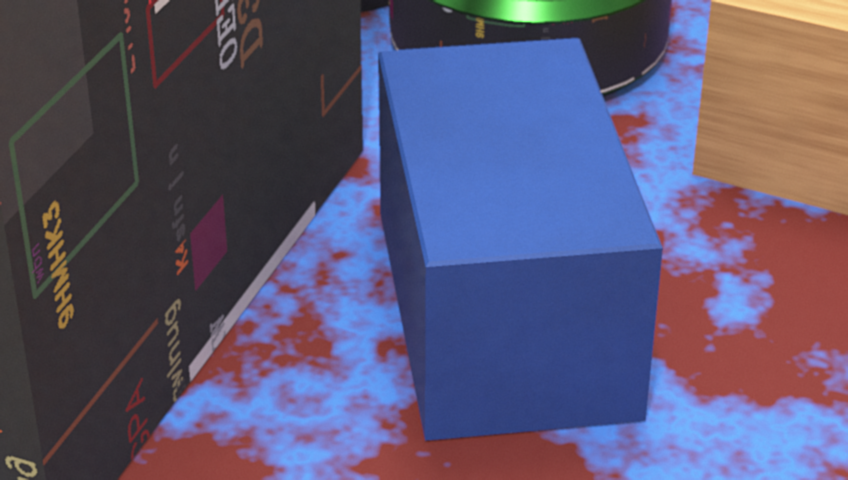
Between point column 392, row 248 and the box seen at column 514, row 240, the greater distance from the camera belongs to point column 392, row 248.
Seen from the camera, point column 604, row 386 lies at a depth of 0.418 m.
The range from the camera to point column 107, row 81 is 0.364 m.
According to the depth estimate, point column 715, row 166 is 0.503 m from the camera.
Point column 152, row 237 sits 0.400 m from the camera.
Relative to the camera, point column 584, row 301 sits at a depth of 0.402 m.
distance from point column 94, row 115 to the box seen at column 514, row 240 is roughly 0.094 m
